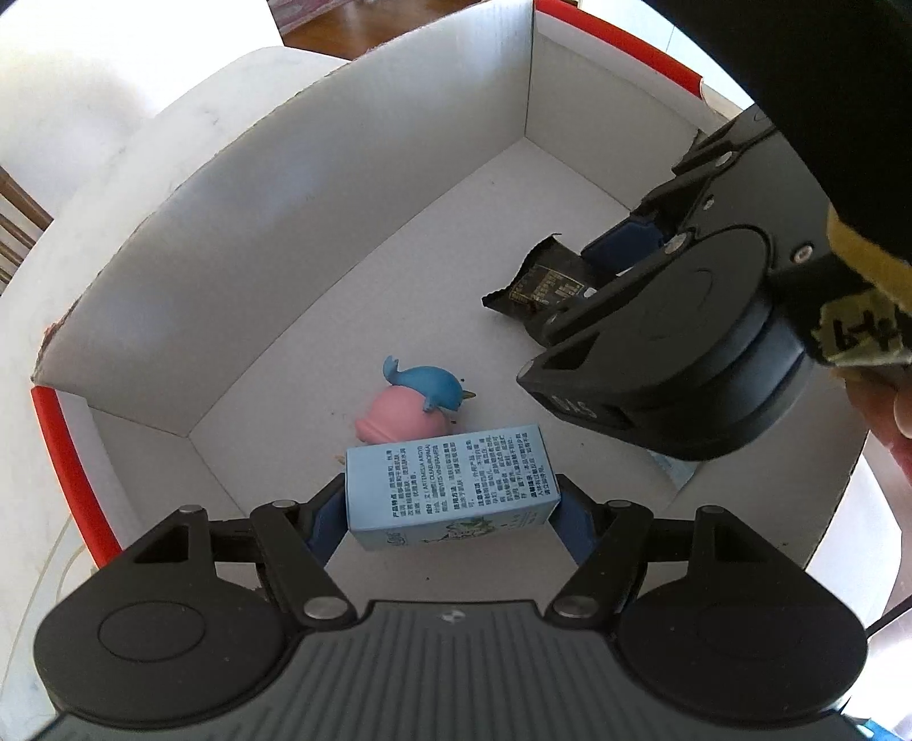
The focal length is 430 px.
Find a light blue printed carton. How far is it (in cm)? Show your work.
Location: (450, 473)
Edge pixels: (345, 501), (554, 475)
Apparent span = √((554 - 345)² + (501 - 475)²) = 211 px
Physical span ≈ 6.2 cm
Depth = focal length · physical span / apparent span = 430 · 6.2 / 211 = 12.6 cm
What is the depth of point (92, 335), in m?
0.12
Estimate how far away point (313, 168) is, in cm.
15.6
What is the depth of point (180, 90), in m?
0.66
